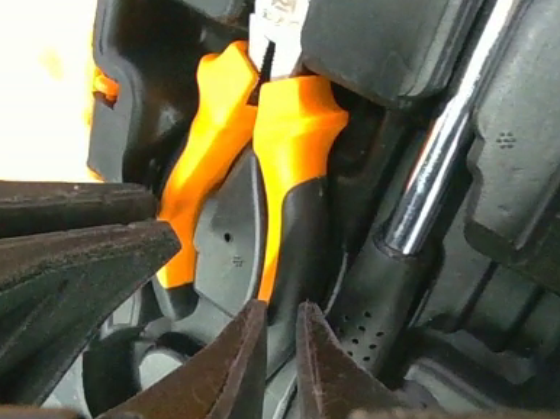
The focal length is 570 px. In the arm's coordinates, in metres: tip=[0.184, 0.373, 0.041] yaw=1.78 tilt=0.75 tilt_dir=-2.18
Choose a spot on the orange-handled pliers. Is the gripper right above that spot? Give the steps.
Orange-handled pliers: pixel (296, 122)
Going straight down, the gripper lands at: (282, 316)
Offset right in the image ~ 0.005 m
Offset up in the image ~ 0.051 m
Image right, in the arm's axes = (cos(yaw), sin(yaw)) = (cos(1.78), sin(1.78)) = (-0.208, 0.978)
Image up, in the arm's axes = (-sin(yaw), cos(yaw)) = (-0.978, -0.208)
Move = offset right * image right + offset up * image up = 0.005 * (-0.208, 0.978) + 0.051 * (-0.978, -0.208) = (-0.051, -0.006) m
Goal = tip + move = (0.184, 0.373) + (-0.051, -0.006) = (0.133, 0.367) m
Distance to move = sqrt((-0.051)**2 + (-0.006)**2) = 0.051 m
Lined up (within 0.02 m)? 0.051 >= 0.02, so no
